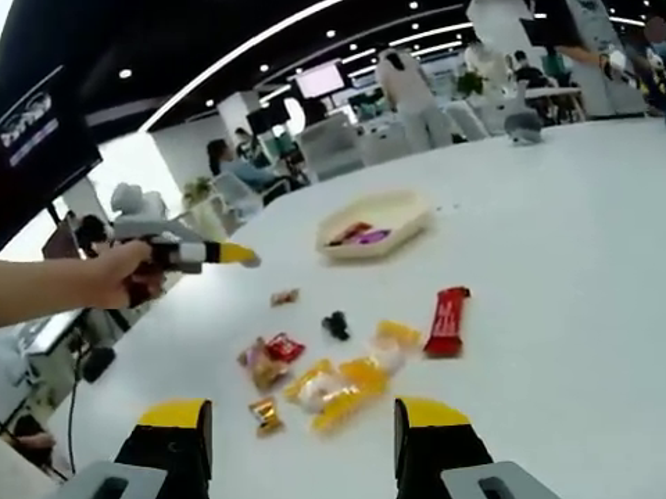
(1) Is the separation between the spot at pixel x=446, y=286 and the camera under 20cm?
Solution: No
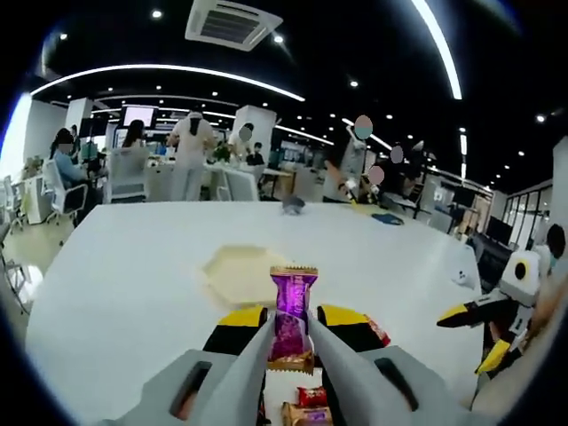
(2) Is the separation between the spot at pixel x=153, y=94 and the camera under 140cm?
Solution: No
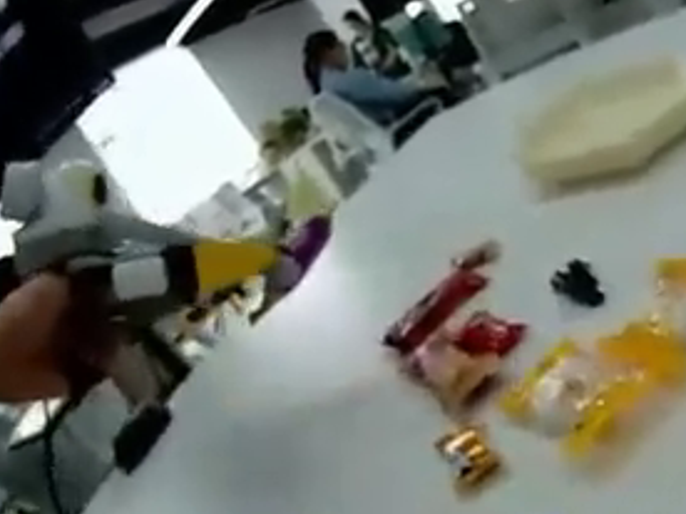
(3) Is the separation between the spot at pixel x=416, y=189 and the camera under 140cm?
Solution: Yes
